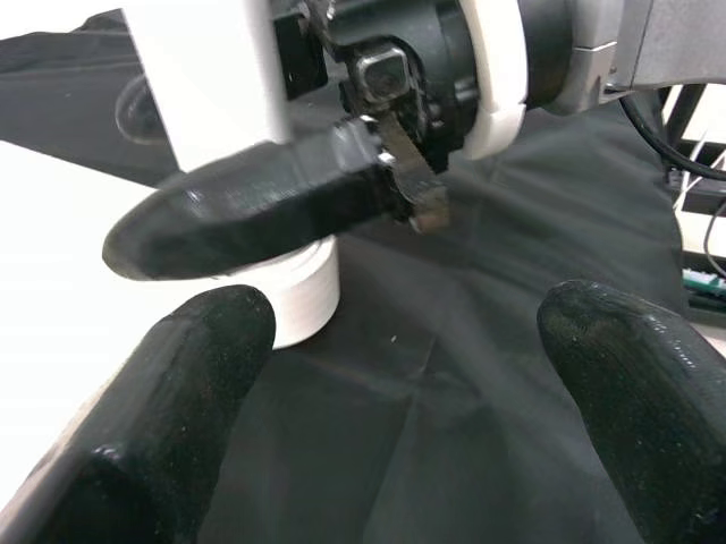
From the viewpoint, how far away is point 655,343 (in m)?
0.07

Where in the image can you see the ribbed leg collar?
(301, 290)

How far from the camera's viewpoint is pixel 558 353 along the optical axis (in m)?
0.09

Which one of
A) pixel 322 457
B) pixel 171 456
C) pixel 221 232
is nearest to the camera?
pixel 171 456

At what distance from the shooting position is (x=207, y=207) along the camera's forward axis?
3.55 inches

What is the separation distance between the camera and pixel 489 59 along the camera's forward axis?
109 millimetres

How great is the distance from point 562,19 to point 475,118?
36 mm

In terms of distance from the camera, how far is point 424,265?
233 millimetres

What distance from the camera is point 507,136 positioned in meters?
0.12

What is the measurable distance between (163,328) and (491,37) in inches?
3.76

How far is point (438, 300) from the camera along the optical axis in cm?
21.9

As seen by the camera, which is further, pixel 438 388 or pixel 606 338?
pixel 438 388

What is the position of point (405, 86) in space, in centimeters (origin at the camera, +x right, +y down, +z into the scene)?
(0.8, -4.3, 10.6)

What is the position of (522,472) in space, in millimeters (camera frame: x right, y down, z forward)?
(55, 72, 163)

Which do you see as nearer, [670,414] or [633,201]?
[670,414]

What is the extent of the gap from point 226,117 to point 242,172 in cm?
2.3

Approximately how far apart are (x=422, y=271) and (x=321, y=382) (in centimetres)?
7.7

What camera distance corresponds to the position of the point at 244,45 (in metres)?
0.10
